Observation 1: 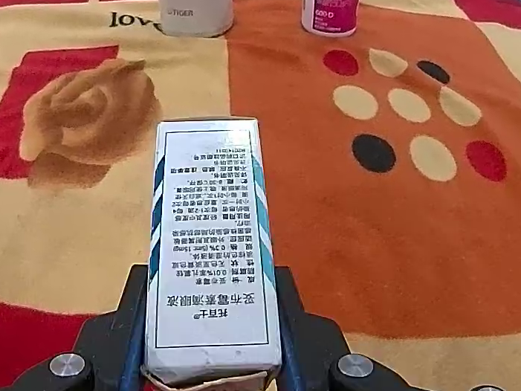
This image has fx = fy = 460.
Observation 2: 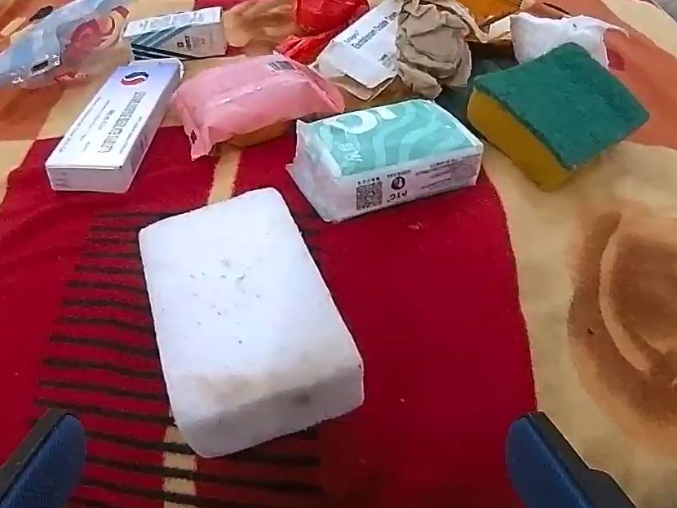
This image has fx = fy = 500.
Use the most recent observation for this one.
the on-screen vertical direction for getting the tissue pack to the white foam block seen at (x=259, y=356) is down
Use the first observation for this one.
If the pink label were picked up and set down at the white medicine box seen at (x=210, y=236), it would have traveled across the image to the left.
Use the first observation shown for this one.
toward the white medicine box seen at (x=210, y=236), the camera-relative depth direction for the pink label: closer
